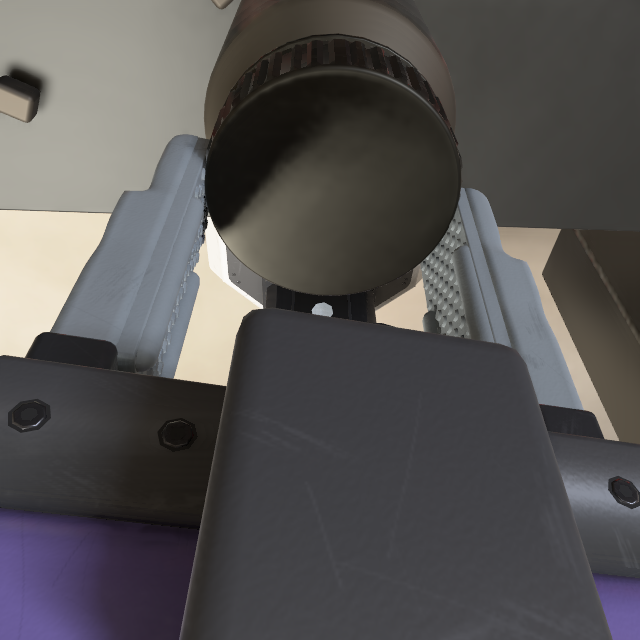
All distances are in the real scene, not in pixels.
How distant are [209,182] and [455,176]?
0.060 m

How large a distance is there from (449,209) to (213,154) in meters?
0.060

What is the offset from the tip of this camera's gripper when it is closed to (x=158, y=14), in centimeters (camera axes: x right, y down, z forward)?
(-10.6, -16.5, 20.0)

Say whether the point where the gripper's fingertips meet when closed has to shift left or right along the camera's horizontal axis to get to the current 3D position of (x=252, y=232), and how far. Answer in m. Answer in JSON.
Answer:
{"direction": "left", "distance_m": 0.019}

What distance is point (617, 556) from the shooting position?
0.225 feet

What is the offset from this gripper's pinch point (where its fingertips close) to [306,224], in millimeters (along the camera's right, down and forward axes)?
(-5, 7, -12)

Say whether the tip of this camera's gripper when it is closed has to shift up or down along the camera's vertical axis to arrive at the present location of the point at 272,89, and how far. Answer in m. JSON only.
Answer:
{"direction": "up", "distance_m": 0.018}

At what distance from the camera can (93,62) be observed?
0.375 metres

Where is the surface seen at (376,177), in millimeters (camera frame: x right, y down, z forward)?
(14, -35, 134)

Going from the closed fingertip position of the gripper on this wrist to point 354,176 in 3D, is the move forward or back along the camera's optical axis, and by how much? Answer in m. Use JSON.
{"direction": "back", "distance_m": 0.021}

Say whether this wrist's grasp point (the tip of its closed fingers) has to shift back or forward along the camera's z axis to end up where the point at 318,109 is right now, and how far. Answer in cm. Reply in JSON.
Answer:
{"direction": "back", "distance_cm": 3.2}

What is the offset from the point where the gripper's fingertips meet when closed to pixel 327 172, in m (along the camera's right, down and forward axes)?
(0.000, -0.004, -0.022)

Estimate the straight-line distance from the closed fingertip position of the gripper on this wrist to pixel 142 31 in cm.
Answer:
28.6

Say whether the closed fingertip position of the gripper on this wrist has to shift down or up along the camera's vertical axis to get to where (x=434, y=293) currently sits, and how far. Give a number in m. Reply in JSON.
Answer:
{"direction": "down", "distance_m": 0.025}

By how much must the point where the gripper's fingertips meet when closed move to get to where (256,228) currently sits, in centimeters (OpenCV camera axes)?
(-1.8, 0.8, -1.1)

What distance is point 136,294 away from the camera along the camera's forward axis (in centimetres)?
9.8

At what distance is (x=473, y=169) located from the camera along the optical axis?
0.436 m

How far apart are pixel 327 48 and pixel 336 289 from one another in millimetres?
62

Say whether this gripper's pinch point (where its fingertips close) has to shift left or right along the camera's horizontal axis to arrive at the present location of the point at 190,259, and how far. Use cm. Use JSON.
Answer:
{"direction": "left", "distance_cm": 3.2}

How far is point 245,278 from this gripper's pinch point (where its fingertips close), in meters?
1.041
